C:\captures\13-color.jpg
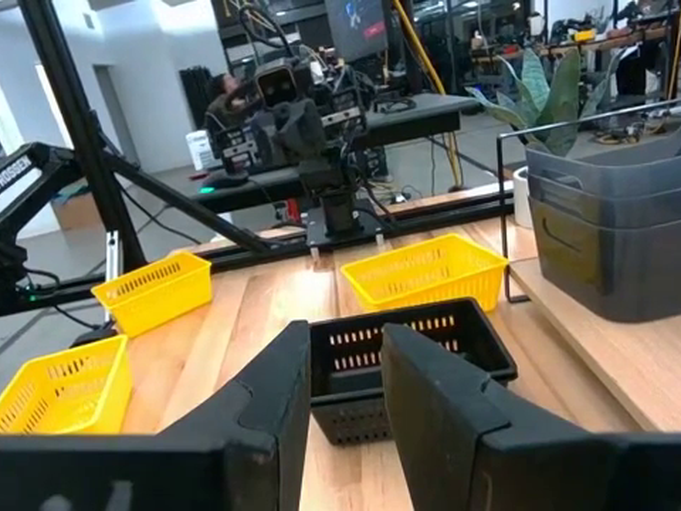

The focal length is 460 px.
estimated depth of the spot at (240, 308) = 0.619 m
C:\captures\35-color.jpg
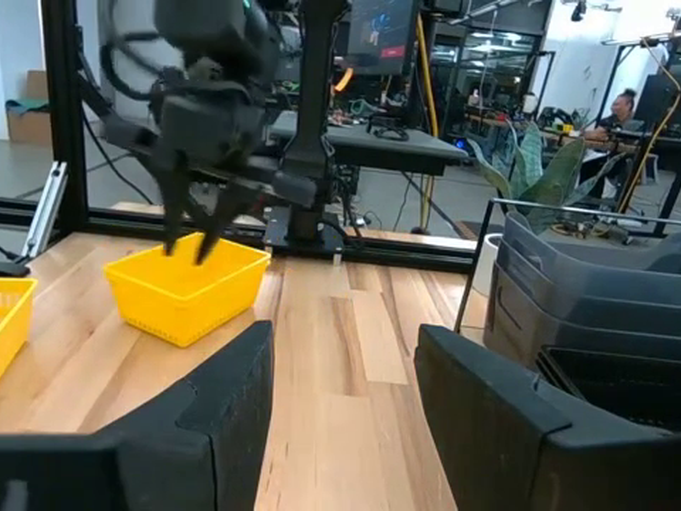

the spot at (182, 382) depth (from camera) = 0.072 m
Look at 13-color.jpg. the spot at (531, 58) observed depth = 0.703 m
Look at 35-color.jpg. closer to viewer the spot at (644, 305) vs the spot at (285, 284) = The spot at (644, 305)
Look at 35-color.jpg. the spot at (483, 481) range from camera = 0.077 m
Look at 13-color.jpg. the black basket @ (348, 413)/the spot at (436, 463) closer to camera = The spot at (436, 463)
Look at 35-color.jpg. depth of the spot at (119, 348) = 0.429 m
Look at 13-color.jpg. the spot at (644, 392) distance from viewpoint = 0.312 m
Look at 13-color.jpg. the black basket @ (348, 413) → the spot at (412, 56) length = 1.190 m
